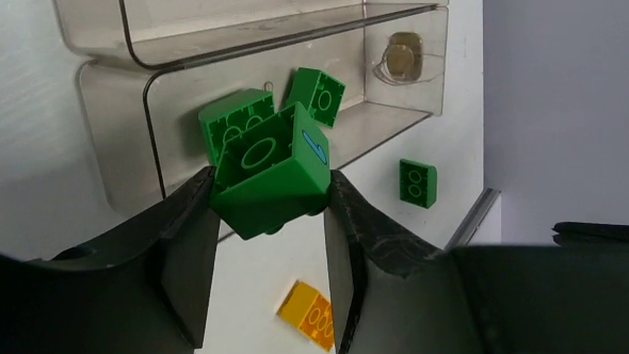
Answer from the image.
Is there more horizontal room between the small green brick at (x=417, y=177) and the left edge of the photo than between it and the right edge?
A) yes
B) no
A
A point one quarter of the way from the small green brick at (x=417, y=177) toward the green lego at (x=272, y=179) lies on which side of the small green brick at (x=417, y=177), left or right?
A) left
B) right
A
